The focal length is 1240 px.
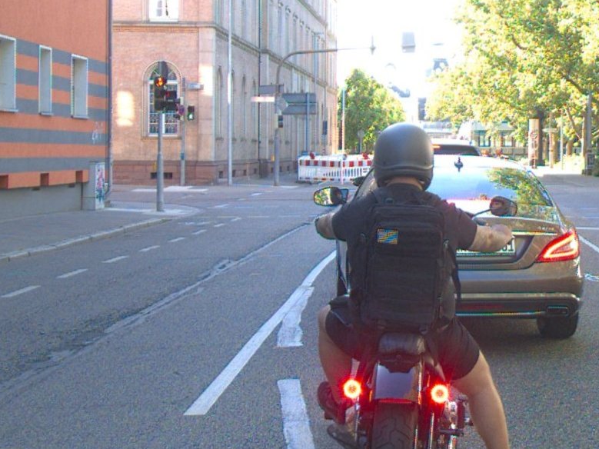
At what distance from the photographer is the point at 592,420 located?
6.99 meters

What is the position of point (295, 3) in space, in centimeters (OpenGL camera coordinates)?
(-23, 1224, -7236)

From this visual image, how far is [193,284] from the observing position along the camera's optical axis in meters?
14.8

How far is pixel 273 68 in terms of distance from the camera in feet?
207

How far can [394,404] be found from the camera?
438 centimetres

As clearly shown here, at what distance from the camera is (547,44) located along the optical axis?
6888 centimetres

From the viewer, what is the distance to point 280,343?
1015cm

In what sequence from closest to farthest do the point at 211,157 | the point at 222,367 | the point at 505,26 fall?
the point at 222,367, the point at 211,157, the point at 505,26

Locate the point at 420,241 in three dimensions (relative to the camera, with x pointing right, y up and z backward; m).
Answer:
(0.47, -0.06, -4.81)

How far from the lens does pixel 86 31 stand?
2990 cm

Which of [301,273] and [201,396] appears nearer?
[201,396]

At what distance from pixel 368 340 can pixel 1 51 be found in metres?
21.5

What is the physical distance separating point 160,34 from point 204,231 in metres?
25.8

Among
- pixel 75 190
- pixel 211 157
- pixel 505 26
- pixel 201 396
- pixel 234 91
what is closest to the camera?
pixel 201 396

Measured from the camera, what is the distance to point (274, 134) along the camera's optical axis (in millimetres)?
63977

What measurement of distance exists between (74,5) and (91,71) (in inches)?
74.6

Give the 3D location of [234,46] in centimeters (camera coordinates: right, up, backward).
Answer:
(-274, 727, -5375)

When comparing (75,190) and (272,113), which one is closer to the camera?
(75,190)

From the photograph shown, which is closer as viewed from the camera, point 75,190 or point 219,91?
point 75,190

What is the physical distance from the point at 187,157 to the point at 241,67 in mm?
8125

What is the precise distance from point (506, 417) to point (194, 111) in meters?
43.9

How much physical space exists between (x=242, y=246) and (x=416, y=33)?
32.6 meters

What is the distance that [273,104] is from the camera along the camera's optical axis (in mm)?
63787
